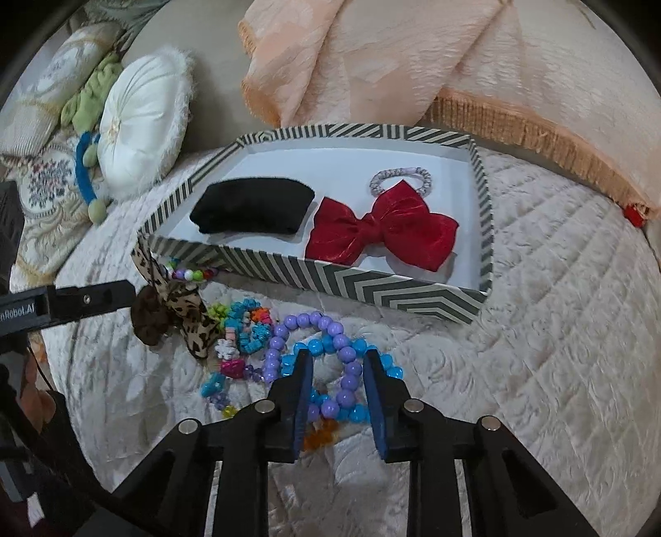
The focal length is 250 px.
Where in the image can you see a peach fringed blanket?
[413, 62]

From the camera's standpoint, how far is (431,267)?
147mm

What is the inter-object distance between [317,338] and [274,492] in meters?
0.101

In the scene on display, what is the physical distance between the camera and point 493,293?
0.507 ft

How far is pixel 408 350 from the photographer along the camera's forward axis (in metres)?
0.147

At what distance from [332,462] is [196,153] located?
64.6cm

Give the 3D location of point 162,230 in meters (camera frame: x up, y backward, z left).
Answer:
(0.075, -0.251, 0.204)

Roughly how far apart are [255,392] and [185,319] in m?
0.065

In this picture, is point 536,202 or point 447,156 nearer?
point 536,202

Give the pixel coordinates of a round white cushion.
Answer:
(140, 123)

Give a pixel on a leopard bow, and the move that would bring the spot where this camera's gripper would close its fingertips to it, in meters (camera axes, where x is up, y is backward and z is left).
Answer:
[185,318], offset (0.020, -0.016, 0.096)

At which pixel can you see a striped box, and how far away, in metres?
(372, 285), 0.141 metres

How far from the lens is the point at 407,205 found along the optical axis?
17.8 centimetres

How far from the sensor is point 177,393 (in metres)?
0.153

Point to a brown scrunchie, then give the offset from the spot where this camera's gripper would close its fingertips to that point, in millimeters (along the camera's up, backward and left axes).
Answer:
(149, 316), offset (18, -34, 146)

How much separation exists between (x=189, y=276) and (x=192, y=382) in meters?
0.090

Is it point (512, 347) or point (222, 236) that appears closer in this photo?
point (512, 347)

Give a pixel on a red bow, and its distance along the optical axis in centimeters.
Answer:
(382, 226), 17.4 centimeters

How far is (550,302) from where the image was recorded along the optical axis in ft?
0.456

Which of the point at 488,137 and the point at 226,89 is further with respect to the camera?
the point at 226,89

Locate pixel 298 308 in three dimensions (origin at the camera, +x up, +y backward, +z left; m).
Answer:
(-0.011, -0.177, 0.023)

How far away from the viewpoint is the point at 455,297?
0.124 m

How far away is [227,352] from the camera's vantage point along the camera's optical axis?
14.1cm
